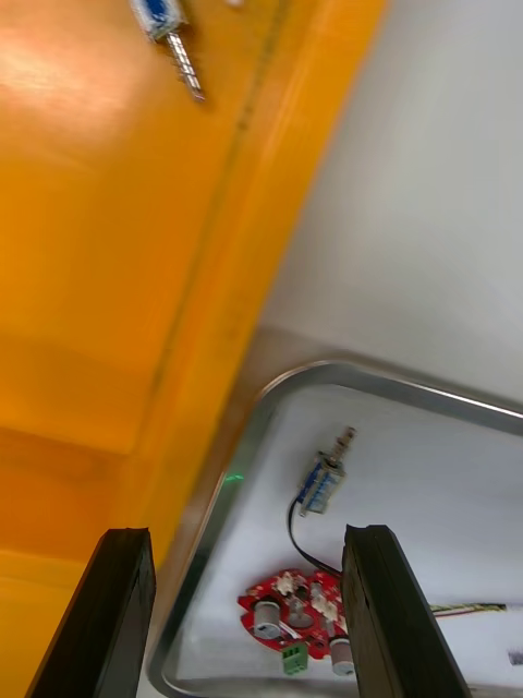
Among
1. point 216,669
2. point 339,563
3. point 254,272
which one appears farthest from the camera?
point 216,669

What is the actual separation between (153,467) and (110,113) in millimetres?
139

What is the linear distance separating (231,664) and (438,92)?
0.375 m

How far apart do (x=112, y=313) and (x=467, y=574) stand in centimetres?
29.4

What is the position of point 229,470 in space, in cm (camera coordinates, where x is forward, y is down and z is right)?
(23.9, 7.4, -1.2)

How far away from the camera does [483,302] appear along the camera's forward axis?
0.220 metres

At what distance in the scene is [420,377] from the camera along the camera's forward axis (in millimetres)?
232

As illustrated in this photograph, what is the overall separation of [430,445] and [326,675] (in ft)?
0.680

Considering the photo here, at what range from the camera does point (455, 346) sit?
0.227m

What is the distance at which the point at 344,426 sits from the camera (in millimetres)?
237

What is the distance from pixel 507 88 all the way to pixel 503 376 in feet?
0.472

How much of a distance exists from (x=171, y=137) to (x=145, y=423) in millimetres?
138

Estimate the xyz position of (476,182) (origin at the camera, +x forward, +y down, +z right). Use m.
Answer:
(0.196, -0.072, 0.104)

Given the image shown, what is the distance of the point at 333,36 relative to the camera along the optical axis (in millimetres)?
112

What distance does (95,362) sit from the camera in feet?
0.685

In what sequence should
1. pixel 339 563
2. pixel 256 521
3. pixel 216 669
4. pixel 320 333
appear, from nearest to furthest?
pixel 320 333
pixel 256 521
pixel 339 563
pixel 216 669

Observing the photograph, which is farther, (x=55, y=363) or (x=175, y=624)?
(x=175, y=624)

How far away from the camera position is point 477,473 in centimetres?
26.1

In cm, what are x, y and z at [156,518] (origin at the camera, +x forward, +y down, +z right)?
(16.6, 7.0, -3.7)

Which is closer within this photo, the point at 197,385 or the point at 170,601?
the point at 197,385

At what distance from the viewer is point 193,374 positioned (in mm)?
144

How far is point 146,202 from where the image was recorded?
0.602ft

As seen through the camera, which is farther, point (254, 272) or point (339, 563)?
point (339, 563)
